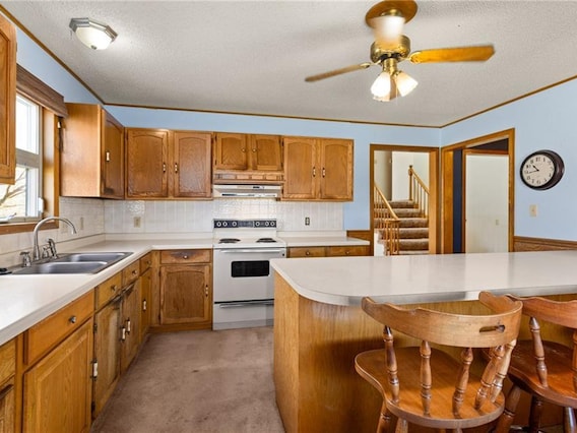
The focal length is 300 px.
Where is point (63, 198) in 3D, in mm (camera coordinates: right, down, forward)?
(-1831, -145, 2358)

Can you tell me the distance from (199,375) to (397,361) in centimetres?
161

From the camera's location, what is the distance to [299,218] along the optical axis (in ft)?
12.4

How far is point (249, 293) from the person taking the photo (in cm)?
307

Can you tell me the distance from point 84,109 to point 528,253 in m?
3.54

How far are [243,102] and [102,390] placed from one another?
2.74 metres

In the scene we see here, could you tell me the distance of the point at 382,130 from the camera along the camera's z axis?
13.3 feet

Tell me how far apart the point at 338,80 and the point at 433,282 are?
200 cm

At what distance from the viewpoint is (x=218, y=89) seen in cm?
286

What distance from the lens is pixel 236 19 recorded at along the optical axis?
5.90ft

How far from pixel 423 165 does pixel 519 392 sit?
611 centimetres

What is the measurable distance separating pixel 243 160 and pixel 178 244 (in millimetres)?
1157

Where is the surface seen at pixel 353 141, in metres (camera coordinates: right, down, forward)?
(0.78, -0.91, 3.69)

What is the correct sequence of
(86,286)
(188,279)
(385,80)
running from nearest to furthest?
(86,286), (385,80), (188,279)

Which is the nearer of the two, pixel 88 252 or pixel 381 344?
pixel 381 344

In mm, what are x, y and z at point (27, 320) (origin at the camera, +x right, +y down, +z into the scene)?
(-883, 352, 977)

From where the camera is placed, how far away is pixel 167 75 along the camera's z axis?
100.0 inches

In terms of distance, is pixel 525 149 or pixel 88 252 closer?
pixel 88 252

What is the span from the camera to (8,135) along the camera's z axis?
125 cm

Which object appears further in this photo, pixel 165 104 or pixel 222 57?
pixel 165 104

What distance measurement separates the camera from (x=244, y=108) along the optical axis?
3366 millimetres

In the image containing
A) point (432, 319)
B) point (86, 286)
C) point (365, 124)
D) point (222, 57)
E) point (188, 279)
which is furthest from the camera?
point (365, 124)

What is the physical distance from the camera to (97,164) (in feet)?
7.57
